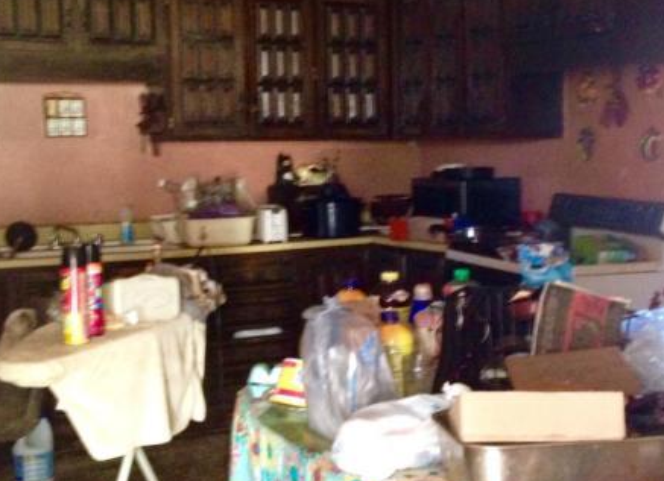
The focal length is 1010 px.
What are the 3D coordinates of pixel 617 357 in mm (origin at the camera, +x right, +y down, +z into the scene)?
(575, 235, 2008)

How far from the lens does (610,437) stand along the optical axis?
5.69 feet

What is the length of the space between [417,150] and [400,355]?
3808 mm

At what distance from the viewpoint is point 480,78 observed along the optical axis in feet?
16.2

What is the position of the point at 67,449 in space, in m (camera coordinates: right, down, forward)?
(-1.19, 0.94, 4.62)

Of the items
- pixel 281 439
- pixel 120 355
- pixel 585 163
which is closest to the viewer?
pixel 281 439

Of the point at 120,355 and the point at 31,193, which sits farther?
the point at 31,193

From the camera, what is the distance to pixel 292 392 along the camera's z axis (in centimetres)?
243

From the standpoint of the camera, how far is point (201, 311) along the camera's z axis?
3059 millimetres

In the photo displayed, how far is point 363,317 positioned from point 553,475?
2.30ft

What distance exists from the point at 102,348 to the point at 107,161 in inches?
112

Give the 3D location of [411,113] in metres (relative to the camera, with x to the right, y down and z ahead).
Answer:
(0.44, -0.71, 5.60)

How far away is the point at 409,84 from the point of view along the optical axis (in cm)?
560

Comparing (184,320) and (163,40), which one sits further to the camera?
(163,40)

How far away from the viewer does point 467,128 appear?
5079mm

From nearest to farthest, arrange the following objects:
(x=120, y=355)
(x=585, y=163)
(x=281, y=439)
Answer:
(x=281, y=439)
(x=120, y=355)
(x=585, y=163)

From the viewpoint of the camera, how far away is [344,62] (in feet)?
18.4

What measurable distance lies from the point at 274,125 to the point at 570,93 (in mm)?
1606

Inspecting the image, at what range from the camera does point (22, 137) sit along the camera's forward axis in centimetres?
514

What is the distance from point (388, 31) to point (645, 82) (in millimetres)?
1859

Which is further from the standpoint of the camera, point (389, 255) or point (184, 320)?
point (389, 255)

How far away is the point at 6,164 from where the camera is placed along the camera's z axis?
512 cm

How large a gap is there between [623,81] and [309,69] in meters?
1.82
